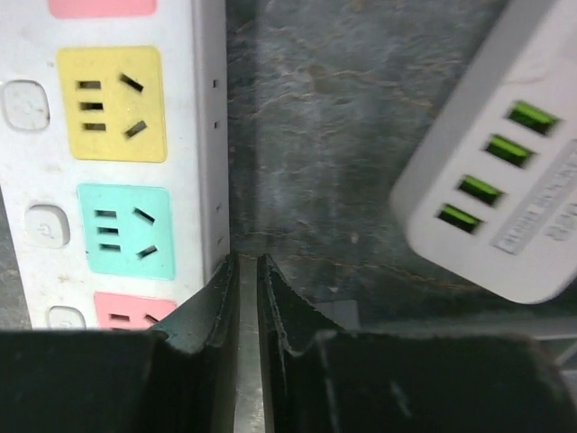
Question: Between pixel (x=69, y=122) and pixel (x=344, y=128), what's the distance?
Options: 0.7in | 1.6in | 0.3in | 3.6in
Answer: 3.6in

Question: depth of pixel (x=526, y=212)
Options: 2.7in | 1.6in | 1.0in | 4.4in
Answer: 4.4in

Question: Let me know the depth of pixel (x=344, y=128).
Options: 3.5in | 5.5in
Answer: 5.5in

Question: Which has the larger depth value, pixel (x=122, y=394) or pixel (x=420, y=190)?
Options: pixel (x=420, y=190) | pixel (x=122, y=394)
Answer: pixel (x=420, y=190)

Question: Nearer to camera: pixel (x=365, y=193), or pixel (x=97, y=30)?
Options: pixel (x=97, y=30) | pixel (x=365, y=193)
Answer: pixel (x=97, y=30)

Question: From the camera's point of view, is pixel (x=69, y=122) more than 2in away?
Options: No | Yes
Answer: Yes

